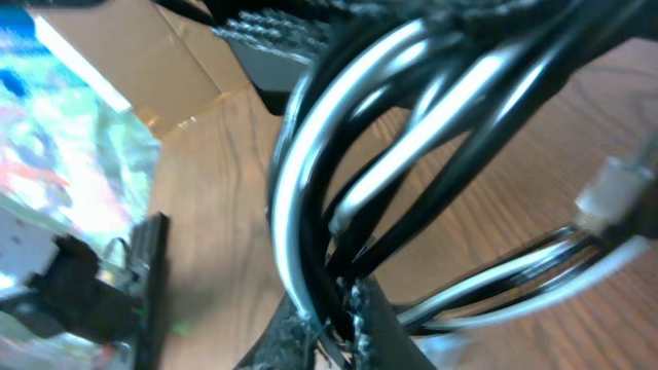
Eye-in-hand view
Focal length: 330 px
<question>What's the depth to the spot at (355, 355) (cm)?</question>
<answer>around 6.0 centimetres</answer>
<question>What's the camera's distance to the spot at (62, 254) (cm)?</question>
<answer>around 35.1 centimetres</answer>
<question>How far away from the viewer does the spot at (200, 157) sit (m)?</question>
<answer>around 0.701 metres</answer>
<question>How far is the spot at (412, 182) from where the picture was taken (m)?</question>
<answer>around 0.414 metres</answer>
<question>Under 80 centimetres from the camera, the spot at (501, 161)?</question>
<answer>yes</answer>
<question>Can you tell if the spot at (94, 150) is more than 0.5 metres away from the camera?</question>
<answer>yes</answer>
